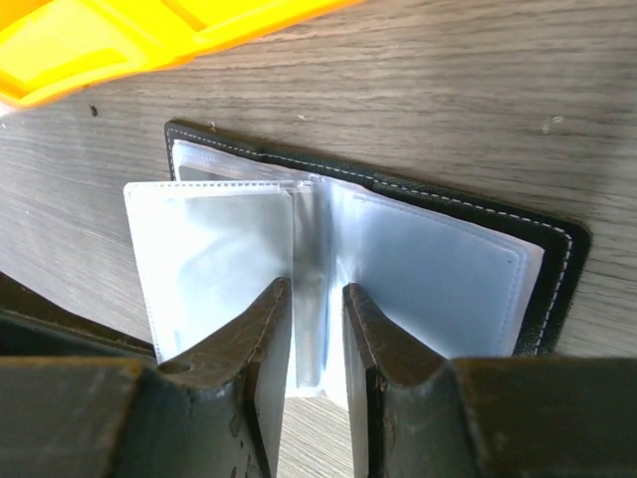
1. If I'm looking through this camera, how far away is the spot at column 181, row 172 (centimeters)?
The camera is 18.4 centimeters from the spot at column 181, row 172.
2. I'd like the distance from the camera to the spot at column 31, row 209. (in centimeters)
I'd say 33.4 centimeters.
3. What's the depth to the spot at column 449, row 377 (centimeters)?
3.7 centimeters, roughly.
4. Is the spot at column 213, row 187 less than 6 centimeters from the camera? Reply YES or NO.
NO
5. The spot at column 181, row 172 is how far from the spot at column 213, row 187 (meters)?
Somewhere around 0.049 meters.
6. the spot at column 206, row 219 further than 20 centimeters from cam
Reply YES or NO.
NO
